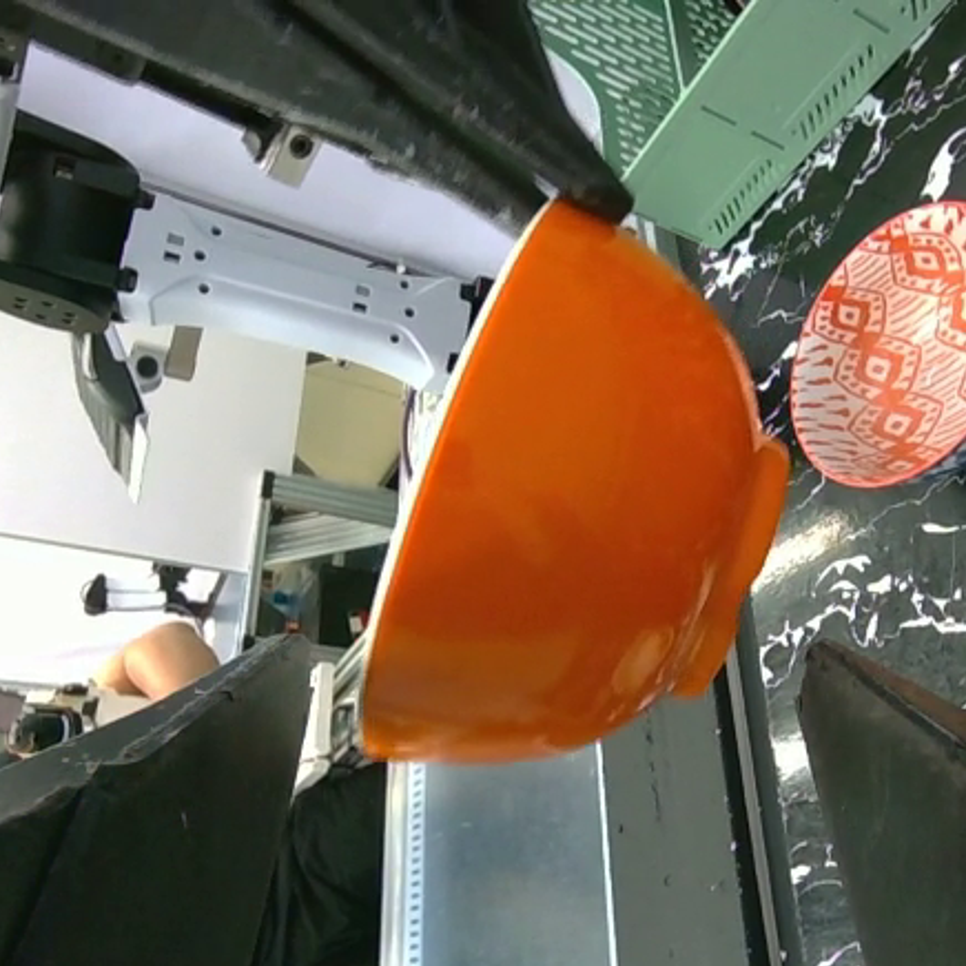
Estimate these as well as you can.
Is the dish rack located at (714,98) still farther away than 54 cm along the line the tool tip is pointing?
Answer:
no
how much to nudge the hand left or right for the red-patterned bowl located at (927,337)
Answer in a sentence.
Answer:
Relative to the jaws, the side-to-side position of the red-patterned bowl located at (927,337) is 16.9 cm right.
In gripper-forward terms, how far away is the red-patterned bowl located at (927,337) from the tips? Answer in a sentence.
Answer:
Projected onto the approach axis, the distance from the fingertips to the red-patterned bowl located at (927,337) comes to 23.9 cm.
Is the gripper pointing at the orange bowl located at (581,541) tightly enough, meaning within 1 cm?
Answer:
no
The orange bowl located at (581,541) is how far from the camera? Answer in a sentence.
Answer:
The orange bowl located at (581,541) has a depth from the camera of 12.9 cm.
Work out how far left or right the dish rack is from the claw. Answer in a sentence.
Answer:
Laterally, the dish rack lies away from the gripper tips by 8.9 cm right.
